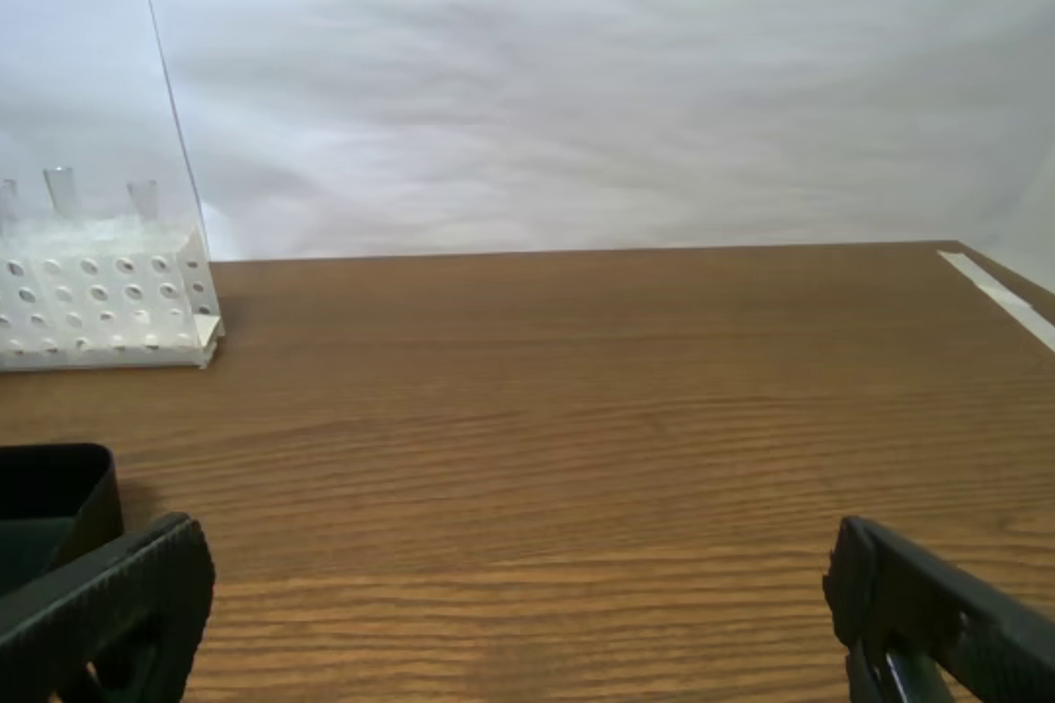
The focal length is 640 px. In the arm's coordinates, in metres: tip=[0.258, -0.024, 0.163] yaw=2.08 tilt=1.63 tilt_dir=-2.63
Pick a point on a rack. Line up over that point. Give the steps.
Rack: pixel (63, 303)
Going straight down, the gripper lands: below the image
Gap right in the image ≈ -0.318 m
Gap up in the image ≈ 0.283 m
Image right, in the arm's axes = (cos(yaw), sin(yaw)) = (cos(2.08), sin(2.08)) = (-0.487, 0.873)
Image up, in the arm's axes = (-sin(yaw), cos(yaw)) = (-0.873, -0.487)
Move = gap right × image right + gap up × image up = -0.318 × (-0.487, 0.873) + 0.283 × (-0.873, -0.487) = (-0.092, -0.415) m
New position = tip + move = (0.258, -0.024) + (-0.092, -0.415) = (0.166, -0.439) m
Distance to move = √((-0.092)² + (-0.415)²) = 0.425 m
Already lined up (within 0.02 m)? 0.425 ≥ 0.02, so no
